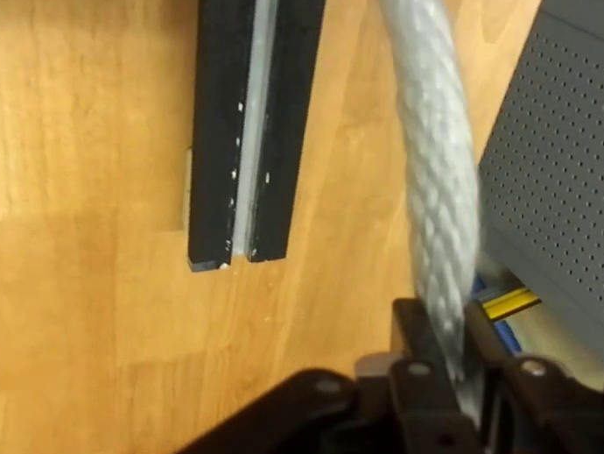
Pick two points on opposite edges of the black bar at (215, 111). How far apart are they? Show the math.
Physical size ≈ 2.8 cm
Edge pixels: (194, 110), (244, 114)
Apparent size = sqrt((244 - 194)^2 + (114 - 110)^2) = 50 px
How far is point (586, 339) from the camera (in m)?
1.138
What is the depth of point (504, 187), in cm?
129.7
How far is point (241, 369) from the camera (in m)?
0.591
